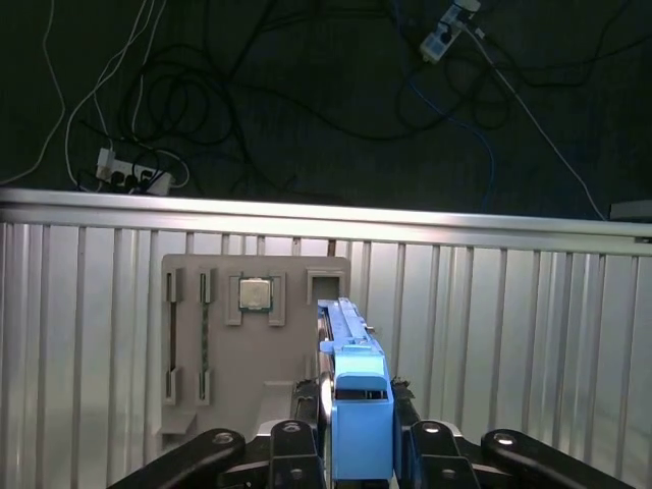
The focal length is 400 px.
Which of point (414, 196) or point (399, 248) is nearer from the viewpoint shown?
point (399, 248)

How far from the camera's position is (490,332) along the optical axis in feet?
1.515

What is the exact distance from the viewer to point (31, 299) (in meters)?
0.440

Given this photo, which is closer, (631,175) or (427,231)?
(427,231)

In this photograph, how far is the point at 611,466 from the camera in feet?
1.548

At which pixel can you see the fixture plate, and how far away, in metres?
(255, 358), 0.446 metres

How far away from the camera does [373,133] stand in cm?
125.6

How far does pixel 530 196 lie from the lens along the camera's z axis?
1279mm

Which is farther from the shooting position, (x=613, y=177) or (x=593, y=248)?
(x=613, y=177)

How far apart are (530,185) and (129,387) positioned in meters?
1.256

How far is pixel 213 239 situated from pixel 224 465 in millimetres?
368

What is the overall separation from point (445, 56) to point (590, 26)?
479 millimetres

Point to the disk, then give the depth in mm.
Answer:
(362,392), 135 mm

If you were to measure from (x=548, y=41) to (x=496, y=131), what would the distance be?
1.096 ft

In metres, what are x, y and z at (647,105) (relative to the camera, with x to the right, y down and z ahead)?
(1.039, -0.465, 1.288)

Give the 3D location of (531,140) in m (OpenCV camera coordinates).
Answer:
(0.655, -0.348, 1.274)

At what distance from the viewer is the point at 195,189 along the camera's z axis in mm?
1256

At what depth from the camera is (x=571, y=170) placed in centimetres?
128.2

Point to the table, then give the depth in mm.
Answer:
(510, 326), 462 mm

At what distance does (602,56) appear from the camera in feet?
4.187
